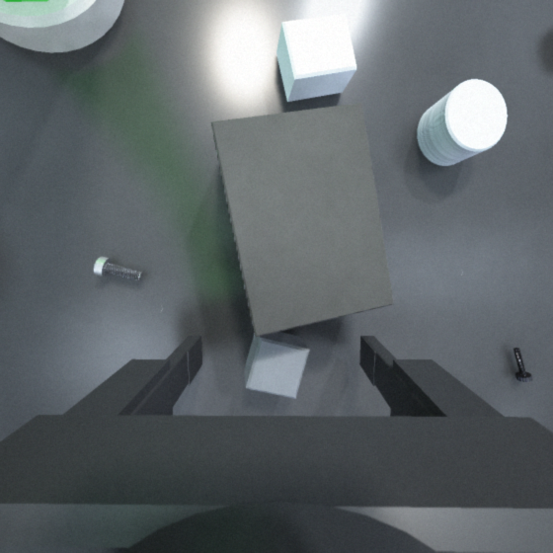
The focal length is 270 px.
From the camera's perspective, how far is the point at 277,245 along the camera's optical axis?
5.09 inches

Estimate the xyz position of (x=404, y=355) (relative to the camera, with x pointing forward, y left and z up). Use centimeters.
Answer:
(20.0, -9.4, -5.8)

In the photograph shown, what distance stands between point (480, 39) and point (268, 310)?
247mm

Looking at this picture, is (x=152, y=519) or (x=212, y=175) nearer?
(x=152, y=519)

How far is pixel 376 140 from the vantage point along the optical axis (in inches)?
7.37

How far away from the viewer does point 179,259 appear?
0.173 metres

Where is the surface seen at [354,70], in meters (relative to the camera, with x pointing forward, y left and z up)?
(0.159, -0.045, 0.121)

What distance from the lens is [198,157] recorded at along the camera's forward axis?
171 mm

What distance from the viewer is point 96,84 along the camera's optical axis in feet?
0.526

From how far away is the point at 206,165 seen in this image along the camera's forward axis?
6.77 inches

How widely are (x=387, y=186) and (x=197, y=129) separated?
13.2cm

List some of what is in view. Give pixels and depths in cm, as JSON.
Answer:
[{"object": "bolt", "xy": [109, 268], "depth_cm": 15.9}, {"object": "box", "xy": [304, 215], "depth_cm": 13.0}, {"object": "cylinder", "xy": [462, 123], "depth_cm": 16.5}, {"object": "block", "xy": [276, 363], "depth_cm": 15.5}]

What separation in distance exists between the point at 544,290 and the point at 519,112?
0.137m

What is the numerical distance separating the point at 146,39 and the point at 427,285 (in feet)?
0.795

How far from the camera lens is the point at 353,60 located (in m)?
0.157

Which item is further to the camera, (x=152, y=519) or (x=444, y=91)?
(x=444, y=91)

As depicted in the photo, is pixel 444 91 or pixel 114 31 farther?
pixel 444 91

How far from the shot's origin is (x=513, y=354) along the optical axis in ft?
0.700
